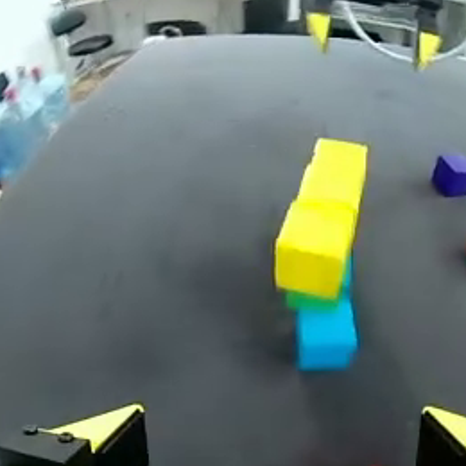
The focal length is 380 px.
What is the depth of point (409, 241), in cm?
29.0
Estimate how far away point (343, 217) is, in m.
0.170
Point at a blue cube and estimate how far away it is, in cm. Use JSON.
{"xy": [325, 330], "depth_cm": 20.2}
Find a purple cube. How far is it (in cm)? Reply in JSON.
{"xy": [456, 172], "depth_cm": 30.7}
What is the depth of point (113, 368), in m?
0.213
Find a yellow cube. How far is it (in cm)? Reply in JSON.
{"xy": [312, 244], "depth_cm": 16.0}
